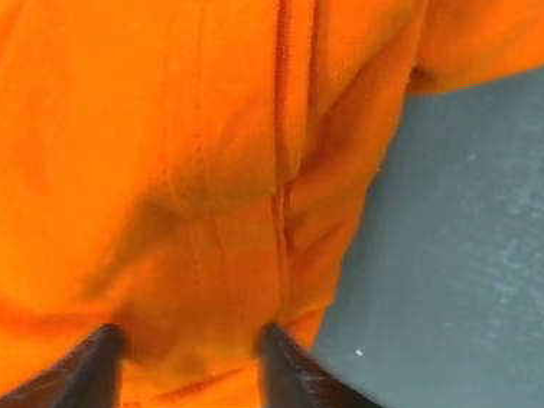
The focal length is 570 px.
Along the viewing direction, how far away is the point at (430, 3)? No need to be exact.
I'd estimate 11 centimeters.
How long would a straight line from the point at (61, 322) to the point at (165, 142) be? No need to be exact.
Estimated: 6 centimeters.
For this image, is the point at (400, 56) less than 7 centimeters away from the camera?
nope
